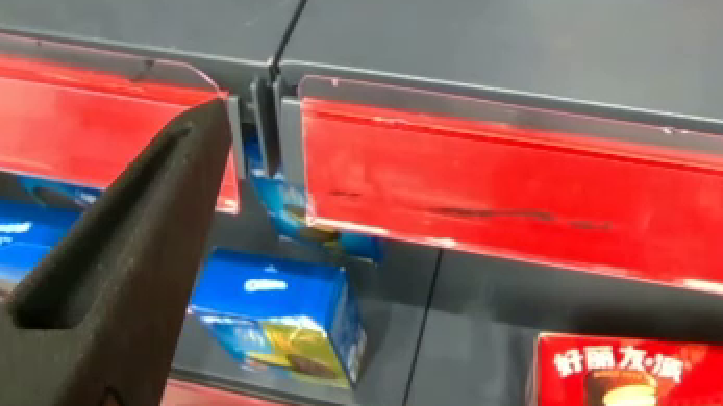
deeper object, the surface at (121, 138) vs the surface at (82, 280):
The surface at (121, 138).
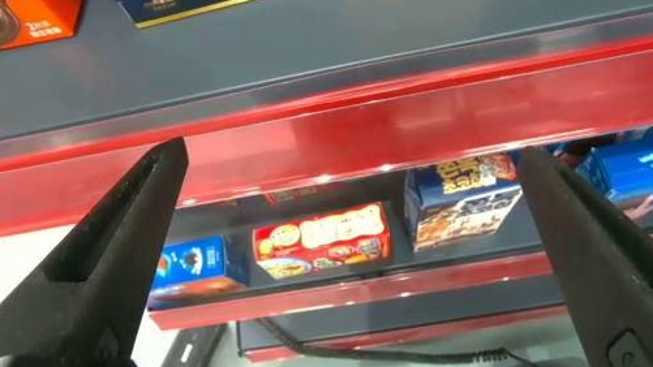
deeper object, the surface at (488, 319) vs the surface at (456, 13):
The surface at (488, 319).
